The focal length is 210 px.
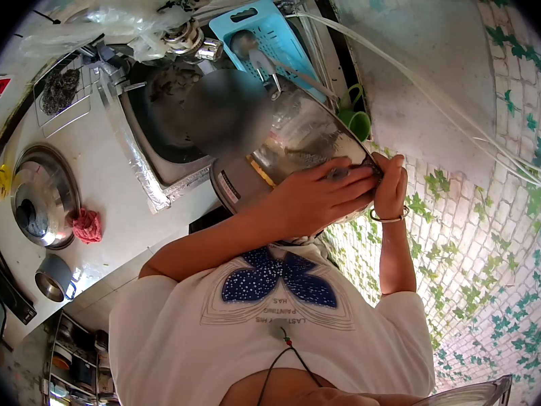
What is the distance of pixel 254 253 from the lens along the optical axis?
0.945 ft

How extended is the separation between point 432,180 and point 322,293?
456 millimetres

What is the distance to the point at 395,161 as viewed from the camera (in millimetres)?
212

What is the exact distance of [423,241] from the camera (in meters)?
0.56

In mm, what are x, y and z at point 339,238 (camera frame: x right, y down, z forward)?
(452, 229, 1307)

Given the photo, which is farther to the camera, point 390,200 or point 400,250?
point 400,250

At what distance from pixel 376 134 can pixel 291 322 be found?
1.933 ft

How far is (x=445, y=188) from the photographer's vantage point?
39.8 centimetres

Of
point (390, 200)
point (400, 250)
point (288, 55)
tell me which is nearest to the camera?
point (390, 200)

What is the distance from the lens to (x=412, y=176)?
1.666ft

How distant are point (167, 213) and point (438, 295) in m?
0.97

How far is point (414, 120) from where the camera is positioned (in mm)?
402

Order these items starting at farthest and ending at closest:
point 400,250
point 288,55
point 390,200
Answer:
point 288,55 > point 400,250 > point 390,200

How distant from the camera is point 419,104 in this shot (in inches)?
14.22

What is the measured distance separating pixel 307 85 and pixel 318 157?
41.0 centimetres

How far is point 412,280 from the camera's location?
311 millimetres

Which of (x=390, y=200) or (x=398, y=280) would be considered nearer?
(x=390, y=200)

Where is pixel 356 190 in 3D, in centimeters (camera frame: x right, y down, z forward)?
(10.8, -1.6, 24.8)

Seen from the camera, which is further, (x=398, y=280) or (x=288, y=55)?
(x=288, y=55)

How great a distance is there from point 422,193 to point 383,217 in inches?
14.23

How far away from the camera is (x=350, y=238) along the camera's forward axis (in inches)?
44.82

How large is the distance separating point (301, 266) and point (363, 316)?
0.11m

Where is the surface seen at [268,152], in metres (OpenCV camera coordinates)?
(-0.003, -0.072, 0.292)
